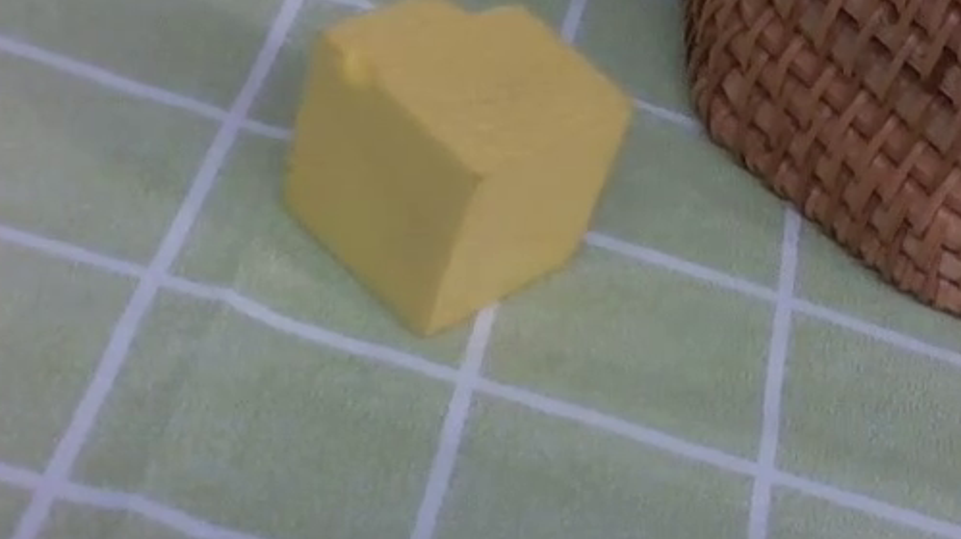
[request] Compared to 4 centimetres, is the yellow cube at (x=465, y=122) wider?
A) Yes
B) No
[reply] A
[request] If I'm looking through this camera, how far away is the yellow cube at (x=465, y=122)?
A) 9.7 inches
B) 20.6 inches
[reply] A
